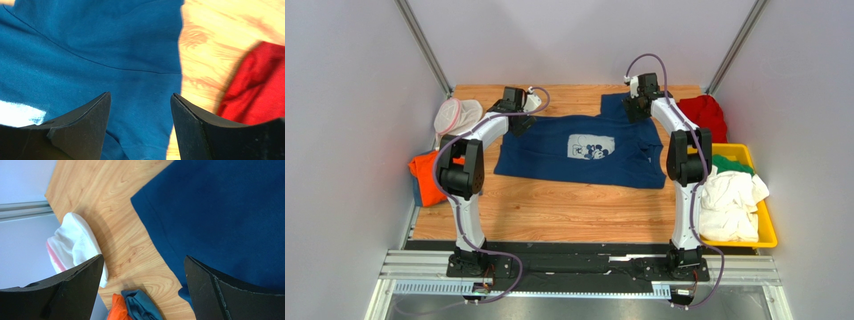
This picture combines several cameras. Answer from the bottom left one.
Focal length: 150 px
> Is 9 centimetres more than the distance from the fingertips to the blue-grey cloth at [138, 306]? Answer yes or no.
no
